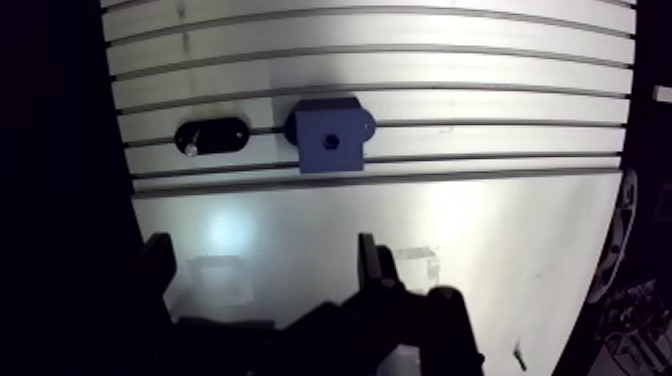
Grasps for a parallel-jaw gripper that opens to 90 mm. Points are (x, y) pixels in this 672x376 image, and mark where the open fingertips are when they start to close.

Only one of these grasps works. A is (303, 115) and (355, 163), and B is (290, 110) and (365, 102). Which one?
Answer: B

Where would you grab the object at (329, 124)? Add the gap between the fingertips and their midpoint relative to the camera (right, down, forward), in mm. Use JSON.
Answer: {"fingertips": [[292, 136], [367, 132]], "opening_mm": 90, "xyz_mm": [-2, -77, 457]}

